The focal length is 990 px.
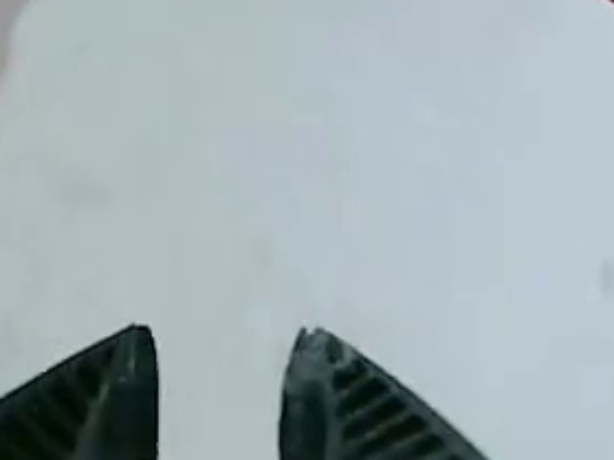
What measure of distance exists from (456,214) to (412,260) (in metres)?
0.043

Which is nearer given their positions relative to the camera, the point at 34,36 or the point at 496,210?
the point at 34,36

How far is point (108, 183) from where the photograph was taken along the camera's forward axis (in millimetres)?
351

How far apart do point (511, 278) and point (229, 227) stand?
15.4 cm

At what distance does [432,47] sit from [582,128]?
0.352 ft

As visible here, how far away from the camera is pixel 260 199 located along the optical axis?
15.47 inches

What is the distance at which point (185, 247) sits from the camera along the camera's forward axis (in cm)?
36.1

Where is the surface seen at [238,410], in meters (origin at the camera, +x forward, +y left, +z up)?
(0.348, 0.024, -0.063)

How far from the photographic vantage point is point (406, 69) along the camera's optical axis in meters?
0.483

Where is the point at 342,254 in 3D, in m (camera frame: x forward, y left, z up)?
(0.408, -0.014, -0.010)

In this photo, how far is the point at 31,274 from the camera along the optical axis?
31.8 centimetres

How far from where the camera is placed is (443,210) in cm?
45.7

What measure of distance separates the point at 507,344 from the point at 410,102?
120 millimetres

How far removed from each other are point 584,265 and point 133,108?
9.81 inches

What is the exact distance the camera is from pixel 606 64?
23.54 inches

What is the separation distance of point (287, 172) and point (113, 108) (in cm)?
8.0

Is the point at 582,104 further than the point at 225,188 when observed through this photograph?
Yes

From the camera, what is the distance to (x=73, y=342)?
318 millimetres

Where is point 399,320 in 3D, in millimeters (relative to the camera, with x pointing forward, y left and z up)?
(414, -38, -37)

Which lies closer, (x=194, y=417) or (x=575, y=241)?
(x=194, y=417)

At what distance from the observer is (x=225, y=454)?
1.108 feet
